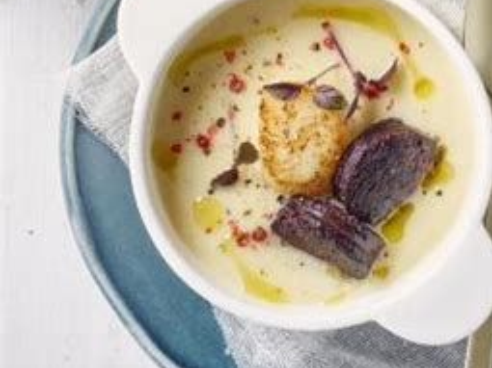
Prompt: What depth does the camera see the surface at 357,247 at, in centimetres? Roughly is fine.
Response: 75 cm

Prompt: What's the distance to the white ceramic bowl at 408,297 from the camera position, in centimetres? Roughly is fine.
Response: 75 cm

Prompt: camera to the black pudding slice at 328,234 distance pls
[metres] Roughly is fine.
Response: 0.75 m

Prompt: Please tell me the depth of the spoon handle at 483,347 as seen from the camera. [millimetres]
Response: 770 mm

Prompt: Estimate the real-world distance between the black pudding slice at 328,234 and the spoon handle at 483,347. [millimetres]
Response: 66 mm

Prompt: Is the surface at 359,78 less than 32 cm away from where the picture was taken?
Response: nope

